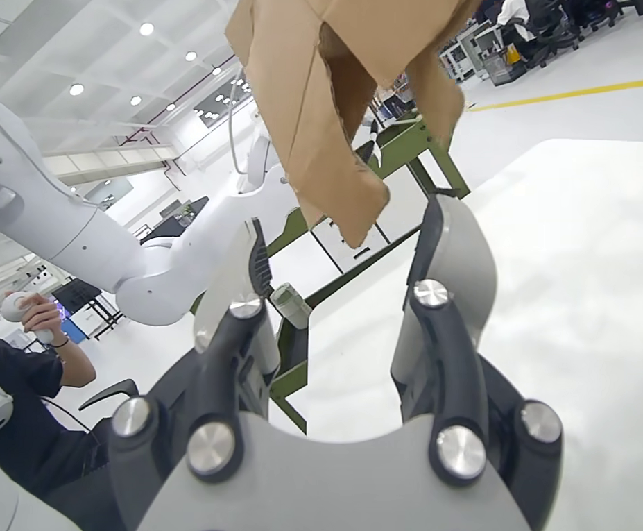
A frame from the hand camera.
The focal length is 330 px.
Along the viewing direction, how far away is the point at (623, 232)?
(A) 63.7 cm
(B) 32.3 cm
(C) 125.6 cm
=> B
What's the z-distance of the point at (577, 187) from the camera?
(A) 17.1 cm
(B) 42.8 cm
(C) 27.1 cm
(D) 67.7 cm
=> B
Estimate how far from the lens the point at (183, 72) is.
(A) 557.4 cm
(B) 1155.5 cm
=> A
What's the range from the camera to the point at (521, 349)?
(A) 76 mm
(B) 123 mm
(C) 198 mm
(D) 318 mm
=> D
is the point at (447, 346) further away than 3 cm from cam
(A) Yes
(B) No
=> A
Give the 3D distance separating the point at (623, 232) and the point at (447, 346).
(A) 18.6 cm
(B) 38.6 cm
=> B
